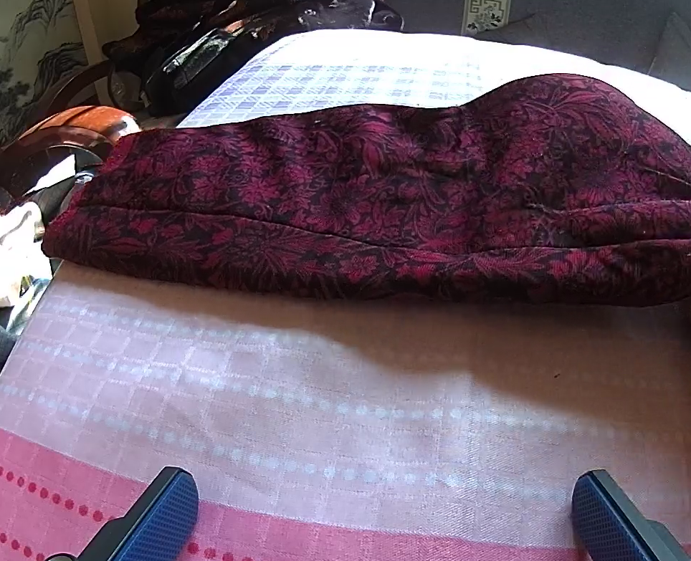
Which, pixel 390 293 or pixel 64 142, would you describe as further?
pixel 64 142

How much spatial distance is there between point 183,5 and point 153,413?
1164 millimetres

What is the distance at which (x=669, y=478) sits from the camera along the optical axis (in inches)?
3.75

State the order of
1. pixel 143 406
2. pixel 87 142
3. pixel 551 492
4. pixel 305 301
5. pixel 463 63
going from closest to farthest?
1. pixel 551 492
2. pixel 143 406
3. pixel 305 301
4. pixel 463 63
5. pixel 87 142

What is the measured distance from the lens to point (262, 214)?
0.542ft

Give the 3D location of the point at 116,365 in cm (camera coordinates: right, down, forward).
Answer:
(-8.0, 2.7, 13.7)

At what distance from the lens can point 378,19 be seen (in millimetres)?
711

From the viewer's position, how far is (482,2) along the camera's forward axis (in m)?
0.934

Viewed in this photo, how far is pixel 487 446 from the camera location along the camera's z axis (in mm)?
111

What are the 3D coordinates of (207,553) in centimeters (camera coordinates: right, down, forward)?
(-3.7, 6.8, 9.3)

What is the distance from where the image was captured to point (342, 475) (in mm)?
108

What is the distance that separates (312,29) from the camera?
2.036ft

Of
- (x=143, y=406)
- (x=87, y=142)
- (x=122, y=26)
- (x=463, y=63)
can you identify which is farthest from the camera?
(x=122, y=26)

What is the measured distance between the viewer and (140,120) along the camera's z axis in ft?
2.912

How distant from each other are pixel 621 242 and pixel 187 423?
15.3 centimetres

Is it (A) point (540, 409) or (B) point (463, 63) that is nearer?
(A) point (540, 409)

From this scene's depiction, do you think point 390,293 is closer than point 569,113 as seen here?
Yes

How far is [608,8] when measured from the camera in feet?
2.680

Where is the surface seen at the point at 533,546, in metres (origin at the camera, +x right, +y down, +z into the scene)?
(0.047, 0.066, 0.089)

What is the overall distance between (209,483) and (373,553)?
48 millimetres

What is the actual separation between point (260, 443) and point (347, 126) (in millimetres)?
141

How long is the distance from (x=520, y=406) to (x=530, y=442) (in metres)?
0.012

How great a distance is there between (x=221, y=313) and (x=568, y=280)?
0.382ft
